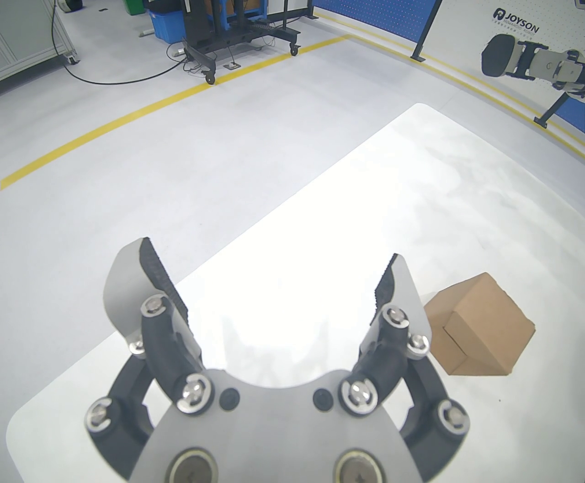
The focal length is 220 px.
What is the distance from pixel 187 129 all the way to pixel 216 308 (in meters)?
1.491

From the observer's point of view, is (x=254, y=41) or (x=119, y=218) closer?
(x=119, y=218)

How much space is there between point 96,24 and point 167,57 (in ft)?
5.553

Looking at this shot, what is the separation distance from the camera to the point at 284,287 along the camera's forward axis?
297mm

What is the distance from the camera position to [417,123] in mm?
524

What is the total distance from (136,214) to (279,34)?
2.142 meters

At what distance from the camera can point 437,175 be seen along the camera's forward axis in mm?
441

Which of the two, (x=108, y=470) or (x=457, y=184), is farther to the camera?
(x=457, y=184)

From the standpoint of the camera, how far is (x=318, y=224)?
1.157 ft

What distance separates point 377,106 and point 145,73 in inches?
76.38

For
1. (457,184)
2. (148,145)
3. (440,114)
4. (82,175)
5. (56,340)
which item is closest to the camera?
(457,184)

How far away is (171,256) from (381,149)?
0.900 m

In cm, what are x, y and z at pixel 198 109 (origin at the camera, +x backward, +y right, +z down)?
(-151.5, -57.3, -96.5)

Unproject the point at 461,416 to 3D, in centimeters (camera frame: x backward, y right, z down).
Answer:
(-6.2, 5.7, 5.3)

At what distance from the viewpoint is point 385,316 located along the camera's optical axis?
3.25 inches

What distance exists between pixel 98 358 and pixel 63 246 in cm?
107.2

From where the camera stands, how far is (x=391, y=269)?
10.6cm

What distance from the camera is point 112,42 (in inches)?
81.32

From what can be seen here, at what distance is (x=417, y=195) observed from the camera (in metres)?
0.407

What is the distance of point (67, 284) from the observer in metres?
0.868

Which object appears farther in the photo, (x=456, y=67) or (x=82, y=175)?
(x=456, y=67)

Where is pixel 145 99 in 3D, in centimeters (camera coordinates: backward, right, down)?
(-154.8, -99.1, -107.8)

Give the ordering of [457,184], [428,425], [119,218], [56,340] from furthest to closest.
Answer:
[119,218], [56,340], [457,184], [428,425]
